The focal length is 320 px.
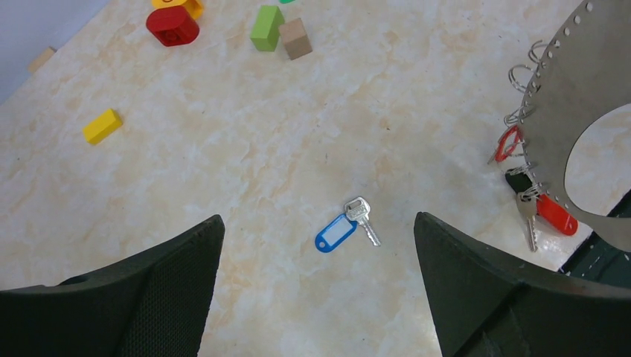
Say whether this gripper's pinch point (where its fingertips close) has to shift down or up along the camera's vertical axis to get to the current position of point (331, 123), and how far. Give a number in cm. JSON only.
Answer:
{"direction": "up", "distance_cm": 8.1}

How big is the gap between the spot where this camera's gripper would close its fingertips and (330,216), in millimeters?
184

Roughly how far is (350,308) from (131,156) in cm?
33.3

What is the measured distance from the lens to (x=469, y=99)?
1.097ft

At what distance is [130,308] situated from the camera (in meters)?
0.074

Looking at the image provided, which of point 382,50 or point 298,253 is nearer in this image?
point 298,253

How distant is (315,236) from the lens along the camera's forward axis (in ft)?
1.081

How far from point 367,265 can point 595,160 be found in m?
0.231

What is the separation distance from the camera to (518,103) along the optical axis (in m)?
0.321

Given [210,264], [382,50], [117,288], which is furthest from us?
[382,50]

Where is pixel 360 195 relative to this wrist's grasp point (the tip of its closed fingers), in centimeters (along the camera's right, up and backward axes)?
(4.1, 0.1, -18.2)

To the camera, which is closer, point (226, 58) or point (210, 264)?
point (210, 264)

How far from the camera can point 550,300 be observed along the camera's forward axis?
62 millimetres

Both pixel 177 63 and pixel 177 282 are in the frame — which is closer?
pixel 177 282

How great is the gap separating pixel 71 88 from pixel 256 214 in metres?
0.378

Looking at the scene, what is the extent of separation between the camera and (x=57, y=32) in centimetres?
52.4

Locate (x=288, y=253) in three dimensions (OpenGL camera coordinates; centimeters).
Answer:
(-3.3, -7.7, -33.1)

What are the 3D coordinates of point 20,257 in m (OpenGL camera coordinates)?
(-0.386, -0.102, -0.409)

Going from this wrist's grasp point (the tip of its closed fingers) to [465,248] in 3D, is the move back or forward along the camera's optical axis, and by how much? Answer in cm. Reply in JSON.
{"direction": "back", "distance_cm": 4.9}

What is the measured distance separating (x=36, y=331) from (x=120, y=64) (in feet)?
1.728

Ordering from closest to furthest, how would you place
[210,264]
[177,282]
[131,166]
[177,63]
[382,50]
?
1. [177,282]
2. [210,264]
3. [382,50]
4. [131,166]
5. [177,63]

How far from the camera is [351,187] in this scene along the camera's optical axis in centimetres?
33.6

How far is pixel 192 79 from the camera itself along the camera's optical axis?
430 mm

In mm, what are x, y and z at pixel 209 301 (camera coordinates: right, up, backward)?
(-45, -50, -129)

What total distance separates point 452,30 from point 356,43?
110 mm

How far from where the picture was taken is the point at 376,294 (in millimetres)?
301

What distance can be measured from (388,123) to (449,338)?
0.874ft
